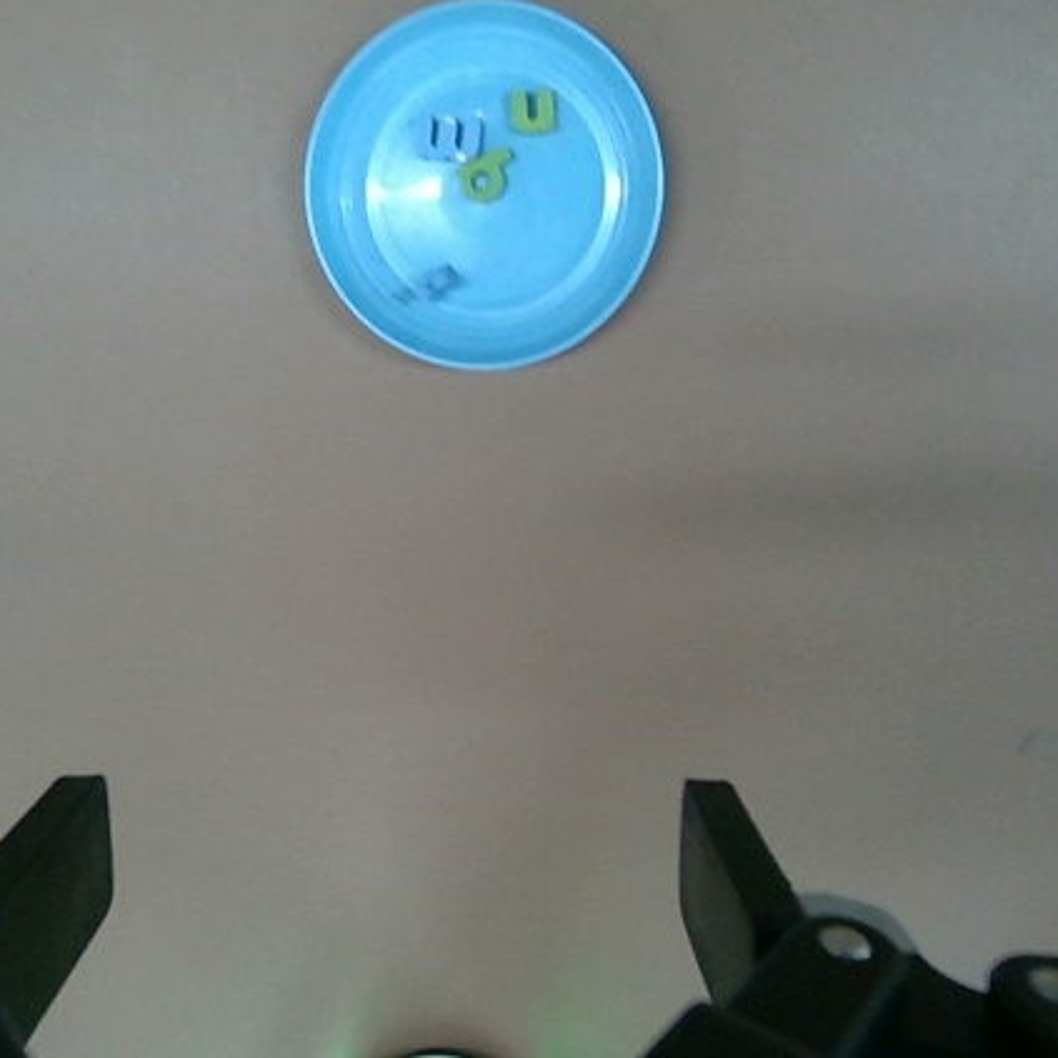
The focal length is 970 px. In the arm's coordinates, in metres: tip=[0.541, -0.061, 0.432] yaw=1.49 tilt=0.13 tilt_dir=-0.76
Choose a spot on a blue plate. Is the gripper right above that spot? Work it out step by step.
Blue plate: at (483, 176)
Going straight down, the gripper lands at: (496, 437)
Error right in the image ≈ -0.005 m
Error up in the image ≈ 0.152 m
Image right, in the arm's axes = (cos(yaw), sin(yaw)) = (cos(1.49), sin(1.49)) = (0.081, 0.997)
Image up, in the arm's axes = (-sin(yaw), cos(yaw)) = (-0.997, 0.081)
Move = error right × image right + error up × image up = -0.005 × (0.081, 0.997) + 0.152 × (-0.997, 0.081) = (-0.152, 0.007) m
Target = tip + move = (0.541, -0.061) + (-0.152, 0.007) = (0.389, -0.054) m
Distance to move = √((-0.152)² + 0.007²) = 0.152 m
Lined up (within 0.02 m)? 0.152 ≥ 0.02, so no
